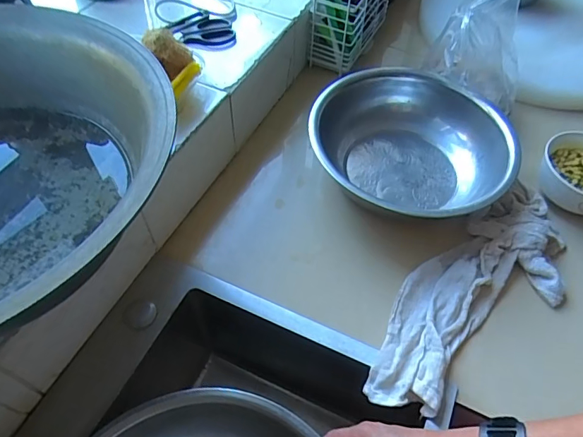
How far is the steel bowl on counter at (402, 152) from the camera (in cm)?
64.9
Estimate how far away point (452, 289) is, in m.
0.53
